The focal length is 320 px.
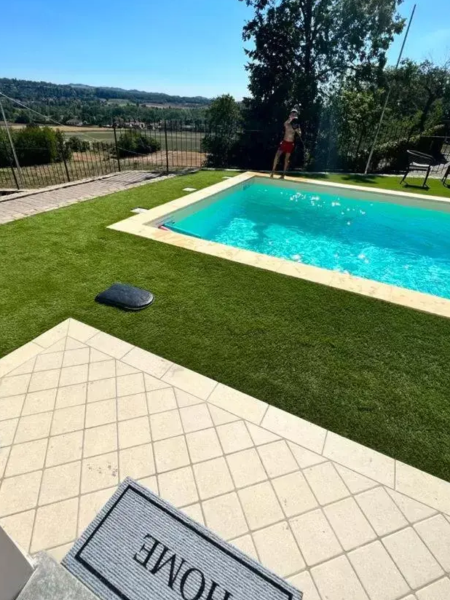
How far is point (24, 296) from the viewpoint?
4.50 meters

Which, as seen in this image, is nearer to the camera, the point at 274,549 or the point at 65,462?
the point at 274,549

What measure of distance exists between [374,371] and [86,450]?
9.62ft

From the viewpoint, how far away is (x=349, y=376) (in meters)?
3.46

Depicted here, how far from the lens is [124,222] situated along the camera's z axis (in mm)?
6998

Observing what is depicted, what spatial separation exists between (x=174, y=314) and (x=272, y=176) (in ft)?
30.4

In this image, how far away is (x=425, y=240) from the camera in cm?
878

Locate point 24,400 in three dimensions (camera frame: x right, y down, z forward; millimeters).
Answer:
(-1911, 951, 3024)

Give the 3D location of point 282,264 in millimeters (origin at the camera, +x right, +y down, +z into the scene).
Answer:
(986, -609, 5574)

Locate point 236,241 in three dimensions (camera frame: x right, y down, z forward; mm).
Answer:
(286, -1553, 8543)

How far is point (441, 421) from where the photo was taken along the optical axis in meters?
3.03

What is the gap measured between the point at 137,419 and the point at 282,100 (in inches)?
603

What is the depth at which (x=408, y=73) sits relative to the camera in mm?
16668

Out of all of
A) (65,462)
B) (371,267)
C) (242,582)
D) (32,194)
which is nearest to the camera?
(242,582)

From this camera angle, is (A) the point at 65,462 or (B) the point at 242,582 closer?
(B) the point at 242,582

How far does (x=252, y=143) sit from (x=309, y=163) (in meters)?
2.75

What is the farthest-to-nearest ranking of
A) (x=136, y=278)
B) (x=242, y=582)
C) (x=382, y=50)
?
(x=382, y=50) → (x=136, y=278) → (x=242, y=582)

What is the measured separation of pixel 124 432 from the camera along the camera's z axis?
9.16 ft

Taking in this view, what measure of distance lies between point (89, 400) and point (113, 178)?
10.2m

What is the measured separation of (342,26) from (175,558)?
18342 mm

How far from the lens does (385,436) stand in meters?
2.88

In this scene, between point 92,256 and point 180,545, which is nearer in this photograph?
point 180,545

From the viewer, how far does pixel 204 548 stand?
6.96 feet
